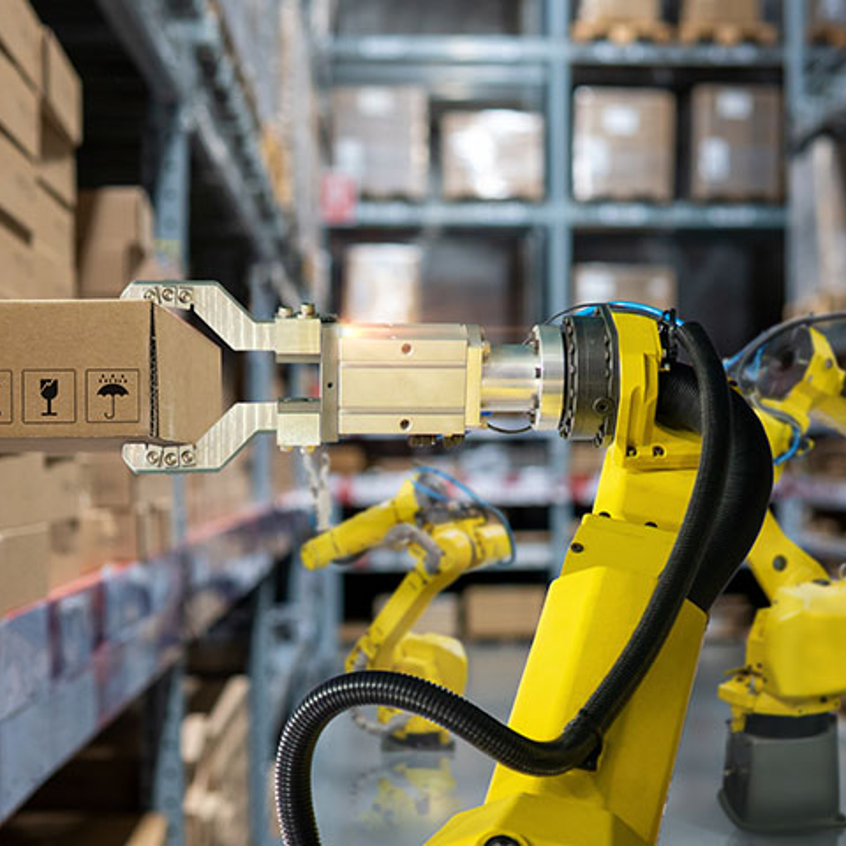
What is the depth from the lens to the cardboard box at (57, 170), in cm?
162.1
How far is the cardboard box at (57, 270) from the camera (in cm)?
155.9
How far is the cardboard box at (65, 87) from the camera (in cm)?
158.3
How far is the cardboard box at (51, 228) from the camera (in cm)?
156.5
